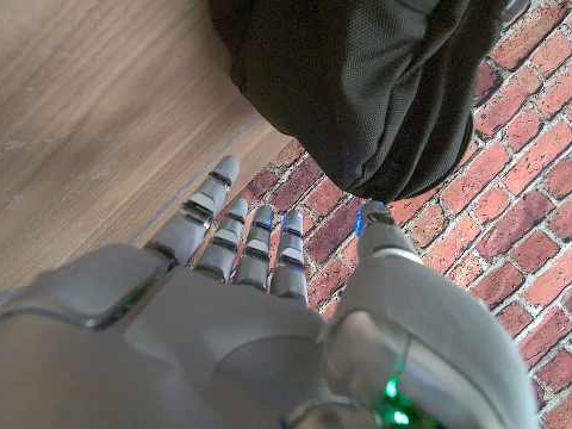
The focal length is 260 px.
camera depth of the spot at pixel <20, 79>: 124 mm
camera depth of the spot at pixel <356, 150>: 183 mm
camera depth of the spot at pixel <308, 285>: 631 mm
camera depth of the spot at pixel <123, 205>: 278 mm
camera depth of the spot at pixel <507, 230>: 627 mm
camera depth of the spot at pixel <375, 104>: 163 mm
